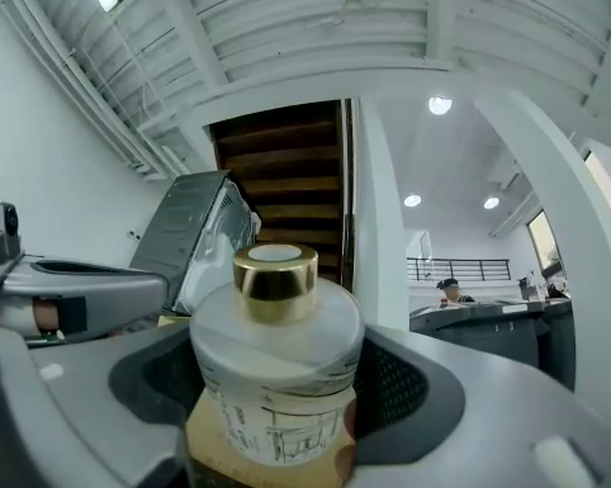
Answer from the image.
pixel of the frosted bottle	(273,401)
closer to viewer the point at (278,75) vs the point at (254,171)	point at (278,75)
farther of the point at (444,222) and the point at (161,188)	point at (444,222)
